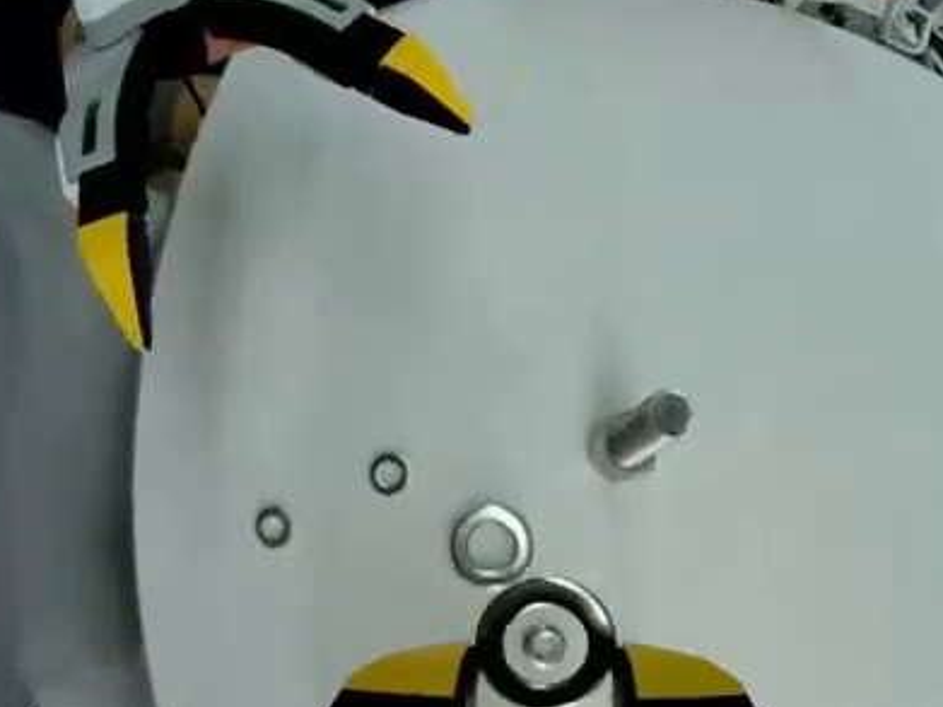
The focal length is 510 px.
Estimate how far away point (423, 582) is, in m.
0.214
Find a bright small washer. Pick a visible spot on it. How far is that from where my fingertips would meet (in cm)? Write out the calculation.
Where the fingertips would meet: pixel (539, 657), depth: about 12.5 cm
Bright small washer: pixel (493, 515), depth: about 22.3 cm
Forward = object depth - fingertip depth = 22.3 - 12.5 = 9.8 cm
Right of the fingertips: about -1.8 cm
Down from the fingertips: about -2.1 cm
Straight-line distance = sqrt(forward^2 + right^2 + down^2) = sqrt(9.8^2 + (-1.8)^2 + (-2.1)^2) = 10.2 cm
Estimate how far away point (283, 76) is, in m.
0.278
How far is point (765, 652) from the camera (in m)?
0.219
